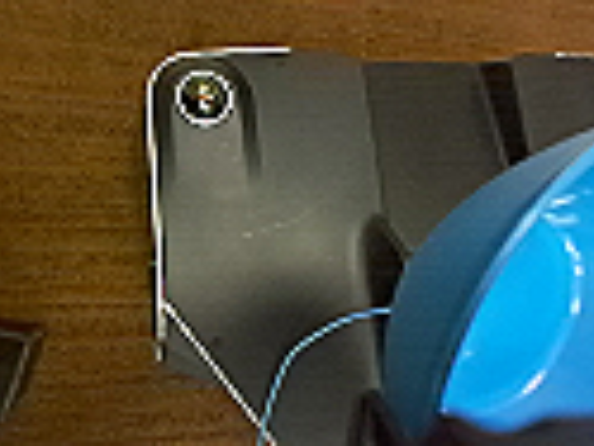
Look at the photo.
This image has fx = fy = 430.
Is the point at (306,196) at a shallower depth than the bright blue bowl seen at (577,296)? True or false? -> False.
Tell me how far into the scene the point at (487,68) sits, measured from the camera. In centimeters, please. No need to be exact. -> About 55cm.
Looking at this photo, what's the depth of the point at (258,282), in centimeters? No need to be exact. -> About 42cm.
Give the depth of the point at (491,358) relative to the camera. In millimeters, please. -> About 175mm.
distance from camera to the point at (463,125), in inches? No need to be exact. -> About 21in.
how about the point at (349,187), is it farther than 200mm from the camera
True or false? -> True.
